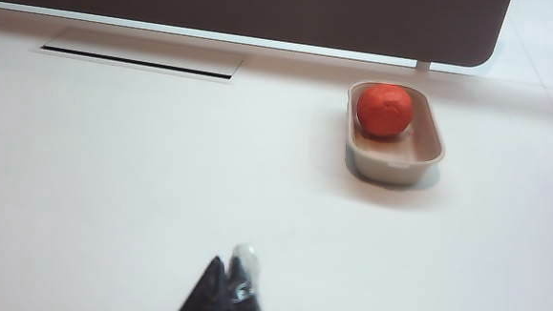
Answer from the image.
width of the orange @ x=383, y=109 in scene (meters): 0.071
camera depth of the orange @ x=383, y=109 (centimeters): 56.5
